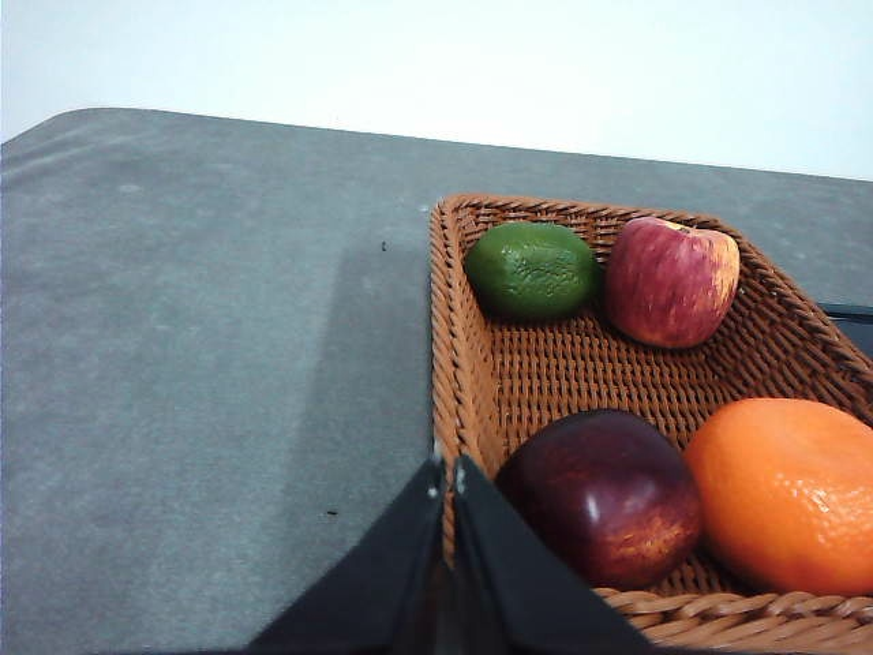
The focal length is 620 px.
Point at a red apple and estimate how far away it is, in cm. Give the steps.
Pixel: (671, 272)
Edges: (606, 270), (731, 298)
Apparent size = √((731 - 606)² + (298 - 270)²) = 128 px
Actual size ≈ 6.7 cm
Depth = focal length × actual size / apparent size = 620 × 6.7 / 128 = 32.5 cm
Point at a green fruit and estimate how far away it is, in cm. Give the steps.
Pixel: (532, 272)
Edges: (532, 223), (532, 319)
Apparent size = 319 - 223 = 96 px
Actual size ≈ 5.6 cm
Depth = focal length × actual size / apparent size = 620 × 5.6 / 96 = 36.2 cm
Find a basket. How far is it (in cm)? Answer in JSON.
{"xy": [508, 378], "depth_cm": 32.8}
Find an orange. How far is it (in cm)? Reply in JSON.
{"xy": [780, 464], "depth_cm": 21.0}
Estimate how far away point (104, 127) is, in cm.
62.4
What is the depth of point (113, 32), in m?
0.641
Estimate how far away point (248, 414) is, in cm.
30.0
